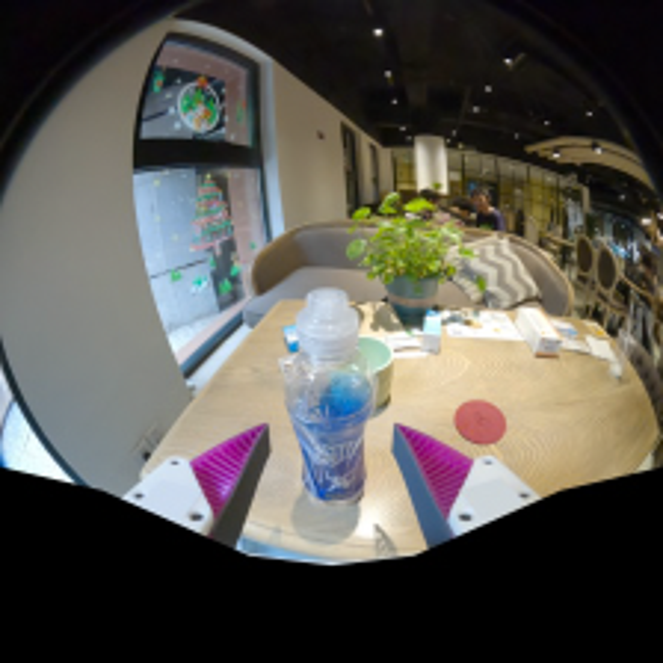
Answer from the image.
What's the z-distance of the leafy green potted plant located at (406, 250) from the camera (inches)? 20.2in.
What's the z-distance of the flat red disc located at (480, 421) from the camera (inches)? 12.9in.
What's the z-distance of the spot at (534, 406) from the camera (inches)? 12.8in.
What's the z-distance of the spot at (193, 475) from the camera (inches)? 3.2in.
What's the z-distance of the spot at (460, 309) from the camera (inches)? 26.0in.
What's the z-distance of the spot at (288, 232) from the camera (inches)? 61.9in.
